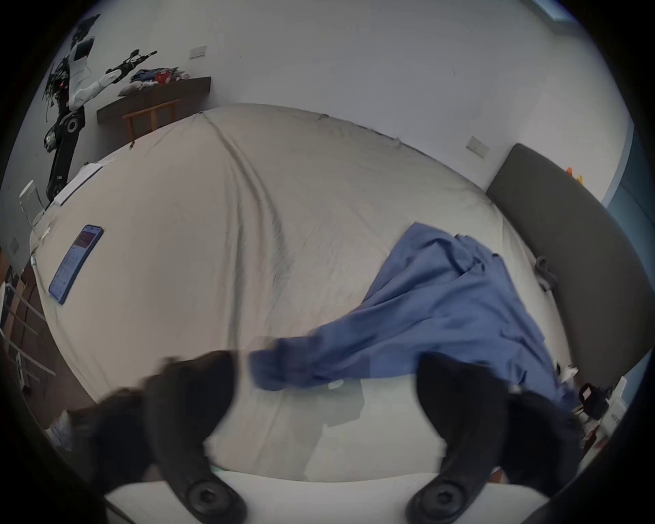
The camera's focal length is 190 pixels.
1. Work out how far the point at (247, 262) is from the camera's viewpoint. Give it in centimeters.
24.1 cm
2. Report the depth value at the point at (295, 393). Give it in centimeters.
16.3 cm
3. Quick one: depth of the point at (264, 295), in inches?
8.7 in
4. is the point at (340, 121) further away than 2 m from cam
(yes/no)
no
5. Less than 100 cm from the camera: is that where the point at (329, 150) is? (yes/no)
yes
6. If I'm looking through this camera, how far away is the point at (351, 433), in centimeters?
14.6 cm
